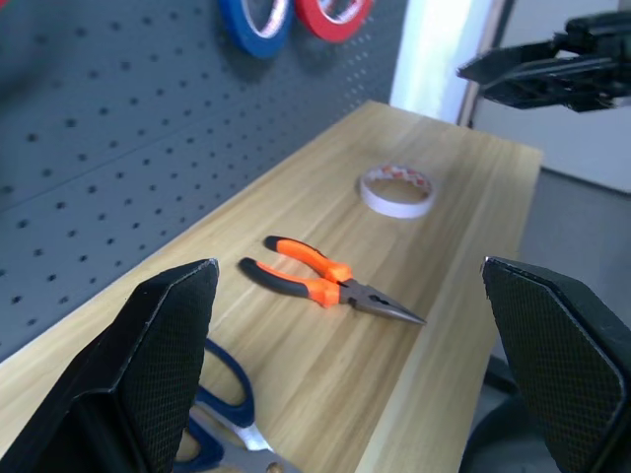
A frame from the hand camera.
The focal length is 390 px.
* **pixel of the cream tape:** x=396, y=190
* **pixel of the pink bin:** not in view
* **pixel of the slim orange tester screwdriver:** not in this picture
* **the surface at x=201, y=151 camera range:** 35.9 centimetres
